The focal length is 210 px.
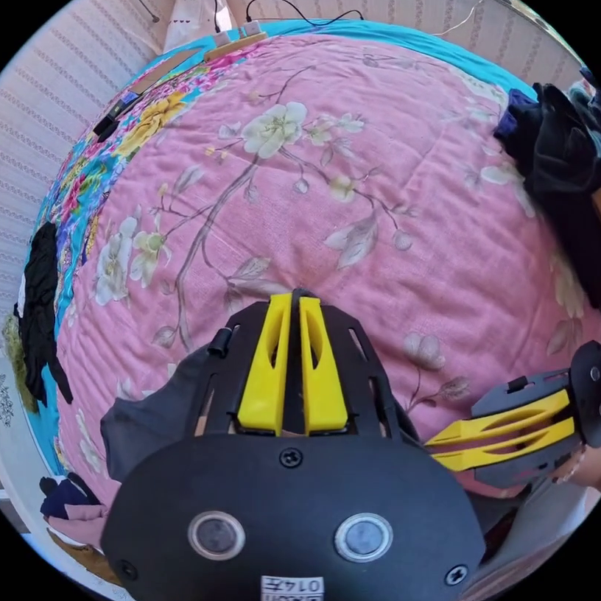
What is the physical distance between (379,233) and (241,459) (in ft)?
0.57

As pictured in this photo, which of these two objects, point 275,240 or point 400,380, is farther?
point 275,240

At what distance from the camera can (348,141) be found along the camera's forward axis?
6.85 inches

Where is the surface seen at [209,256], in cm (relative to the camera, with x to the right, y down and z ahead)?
(-8.6, -4.1, 18.2)

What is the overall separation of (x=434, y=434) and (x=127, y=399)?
0.34 m

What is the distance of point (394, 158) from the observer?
0.539ft

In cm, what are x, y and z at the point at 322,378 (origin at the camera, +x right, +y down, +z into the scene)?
(0.8, 2.9, 7.5)

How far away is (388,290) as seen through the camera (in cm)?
15.4

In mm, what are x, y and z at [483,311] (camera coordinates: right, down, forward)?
(151, 11, 132)

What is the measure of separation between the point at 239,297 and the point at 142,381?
16.7 cm

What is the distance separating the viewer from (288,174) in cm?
18.1

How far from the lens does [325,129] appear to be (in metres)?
0.18

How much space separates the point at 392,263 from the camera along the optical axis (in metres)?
0.16

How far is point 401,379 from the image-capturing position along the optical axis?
0.470 ft

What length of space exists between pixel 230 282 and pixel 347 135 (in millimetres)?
195

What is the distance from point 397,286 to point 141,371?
0.924 feet

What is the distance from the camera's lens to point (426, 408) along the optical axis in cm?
13.5

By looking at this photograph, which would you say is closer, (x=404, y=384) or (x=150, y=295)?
(x=404, y=384)

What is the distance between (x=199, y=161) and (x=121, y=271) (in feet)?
0.56

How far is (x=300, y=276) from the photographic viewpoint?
0.17 metres

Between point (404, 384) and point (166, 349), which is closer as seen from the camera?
point (404, 384)
